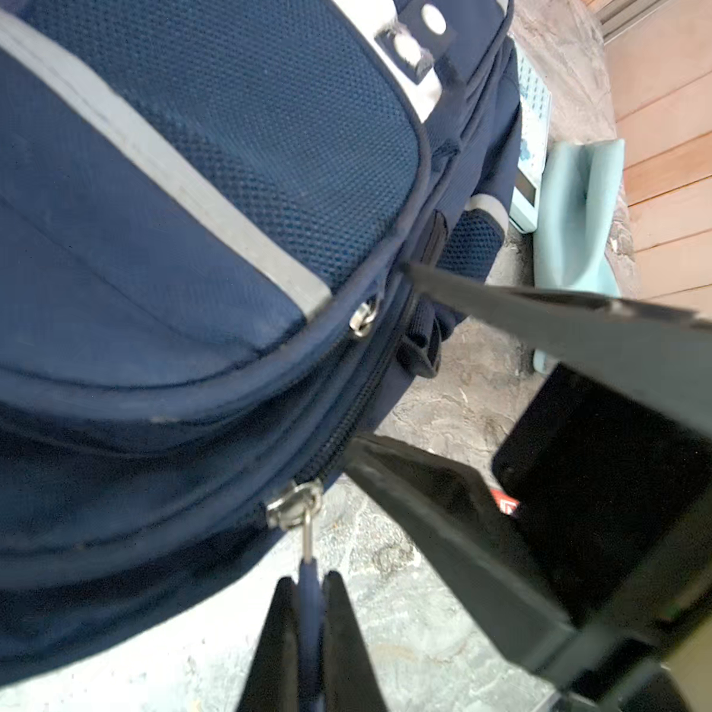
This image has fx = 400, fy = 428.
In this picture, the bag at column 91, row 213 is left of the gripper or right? left
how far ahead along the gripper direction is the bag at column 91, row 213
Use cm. 2.3
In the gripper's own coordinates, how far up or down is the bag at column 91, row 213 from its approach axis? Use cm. up 7.7
